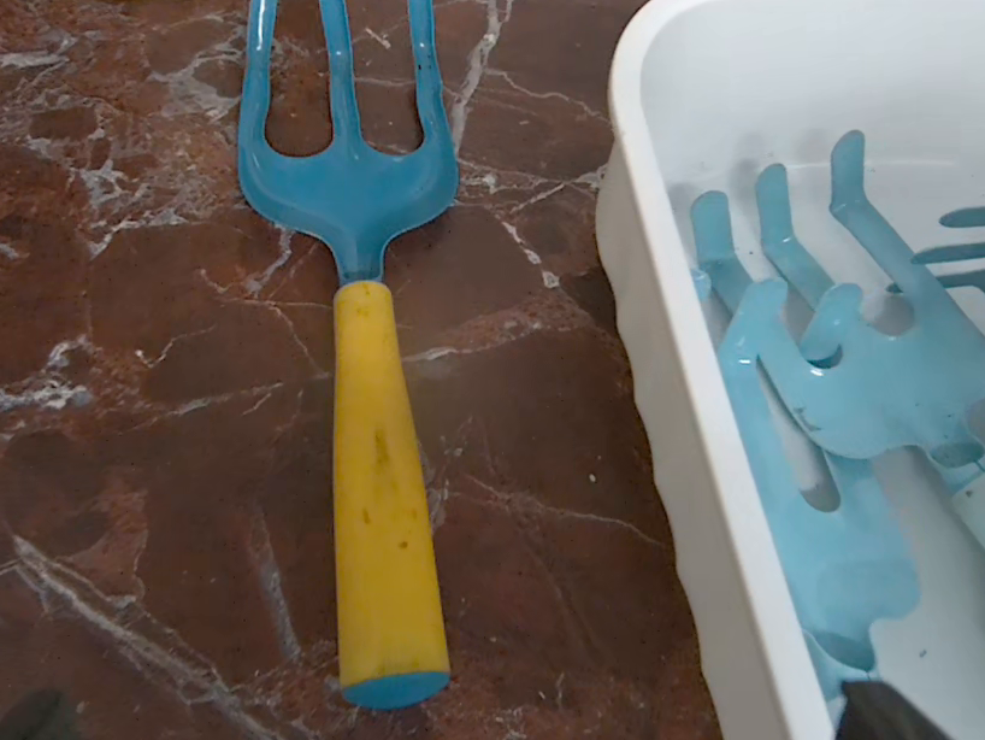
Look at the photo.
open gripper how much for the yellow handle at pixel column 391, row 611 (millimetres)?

22 millimetres

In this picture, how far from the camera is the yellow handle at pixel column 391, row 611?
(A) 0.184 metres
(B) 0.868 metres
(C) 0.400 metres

A

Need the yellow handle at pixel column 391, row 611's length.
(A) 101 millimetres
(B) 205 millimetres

A

